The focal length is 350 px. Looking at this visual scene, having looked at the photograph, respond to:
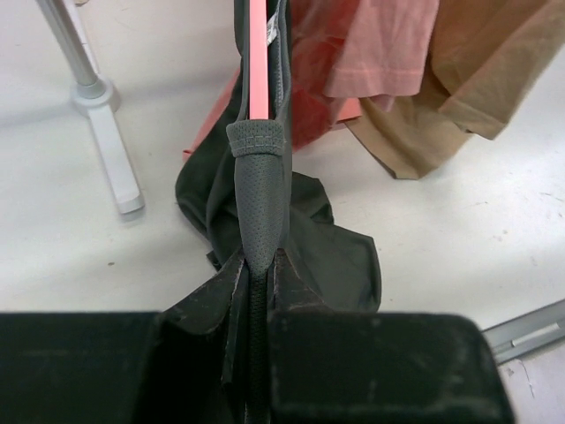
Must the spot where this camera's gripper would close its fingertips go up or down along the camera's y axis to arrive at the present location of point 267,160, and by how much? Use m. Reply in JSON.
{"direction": "up", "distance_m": 0.037}

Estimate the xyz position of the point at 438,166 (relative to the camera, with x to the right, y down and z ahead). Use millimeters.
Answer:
(224, -67, 476)

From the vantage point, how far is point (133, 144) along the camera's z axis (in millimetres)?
468

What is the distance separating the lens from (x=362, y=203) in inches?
18.73

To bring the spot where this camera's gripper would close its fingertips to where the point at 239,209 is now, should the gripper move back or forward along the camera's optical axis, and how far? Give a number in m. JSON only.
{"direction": "back", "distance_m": 0.020}

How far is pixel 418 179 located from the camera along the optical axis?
0.496 metres

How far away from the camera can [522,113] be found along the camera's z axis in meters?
0.568

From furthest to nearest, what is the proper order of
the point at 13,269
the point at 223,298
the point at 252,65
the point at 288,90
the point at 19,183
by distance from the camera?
the point at 19,183, the point at 13,269, the point at 288,90, the point at 252,65, the point at 223,298

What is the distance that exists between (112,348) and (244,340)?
0.207 feet

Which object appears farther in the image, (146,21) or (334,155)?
(146,21)

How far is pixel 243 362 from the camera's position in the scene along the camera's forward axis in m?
0.091

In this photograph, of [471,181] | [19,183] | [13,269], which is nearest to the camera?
[13,269]

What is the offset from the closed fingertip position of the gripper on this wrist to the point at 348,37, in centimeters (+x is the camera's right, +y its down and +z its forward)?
(5.9, -14.9, 10.7)

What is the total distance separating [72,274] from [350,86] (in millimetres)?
364

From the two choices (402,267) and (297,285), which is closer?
(297,285)

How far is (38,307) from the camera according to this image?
0.383 meters

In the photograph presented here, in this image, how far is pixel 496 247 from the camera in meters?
0.474

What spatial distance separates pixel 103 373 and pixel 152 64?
569mm

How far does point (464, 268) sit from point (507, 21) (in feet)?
0.950

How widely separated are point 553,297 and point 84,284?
1.951 feet

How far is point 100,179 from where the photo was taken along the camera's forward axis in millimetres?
444

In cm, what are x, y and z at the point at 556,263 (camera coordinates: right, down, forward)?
(39.0, 6.7, 47.6)

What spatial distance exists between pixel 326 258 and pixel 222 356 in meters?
0.364

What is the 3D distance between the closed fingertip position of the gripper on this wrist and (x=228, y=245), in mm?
248

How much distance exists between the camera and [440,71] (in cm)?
47.5

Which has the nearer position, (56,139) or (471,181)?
(56,139)

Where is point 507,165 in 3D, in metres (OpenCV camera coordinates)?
(0.355, -0.076, 0.527)
